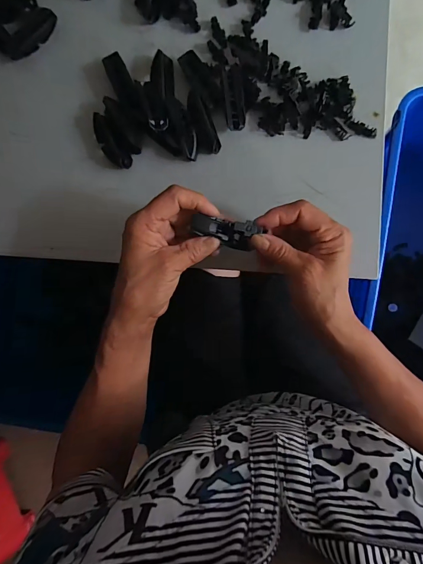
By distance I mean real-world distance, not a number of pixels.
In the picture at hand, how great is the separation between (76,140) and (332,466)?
1.365ft

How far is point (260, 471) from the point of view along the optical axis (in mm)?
245

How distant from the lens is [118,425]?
1.200 ft

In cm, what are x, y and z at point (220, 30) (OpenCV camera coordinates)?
(1.0, -28.6, 36.2)

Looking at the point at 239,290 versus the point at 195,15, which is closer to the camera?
the point at 195,15

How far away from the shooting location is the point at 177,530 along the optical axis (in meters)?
0.220

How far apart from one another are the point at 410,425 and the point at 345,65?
1.205ft

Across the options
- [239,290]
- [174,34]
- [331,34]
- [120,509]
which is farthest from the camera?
[239,290]

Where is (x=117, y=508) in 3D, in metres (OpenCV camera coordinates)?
(-0.062, 0.150, 0.252)

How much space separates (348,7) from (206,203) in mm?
278

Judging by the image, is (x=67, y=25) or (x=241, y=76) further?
(x=67, y=25)

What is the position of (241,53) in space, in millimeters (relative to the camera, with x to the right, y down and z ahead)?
(32, -246, 343)

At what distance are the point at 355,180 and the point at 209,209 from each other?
0.536ft

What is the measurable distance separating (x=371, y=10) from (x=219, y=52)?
0.169m

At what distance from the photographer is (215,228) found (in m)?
0.302

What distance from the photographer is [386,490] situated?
0.225 m

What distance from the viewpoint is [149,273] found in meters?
0.279

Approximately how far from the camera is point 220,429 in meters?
0.281

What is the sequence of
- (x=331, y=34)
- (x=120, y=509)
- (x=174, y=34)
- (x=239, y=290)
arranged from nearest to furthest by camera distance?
1. (x=120, y=509)
2. (x=331, y=34)
3. (x=174, y=34)
4. (x=239, y=290)

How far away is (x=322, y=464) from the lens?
0.244 metres

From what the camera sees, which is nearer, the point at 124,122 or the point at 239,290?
the point at 124,122

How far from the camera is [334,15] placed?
1.097 ft

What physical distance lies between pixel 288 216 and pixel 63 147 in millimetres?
293
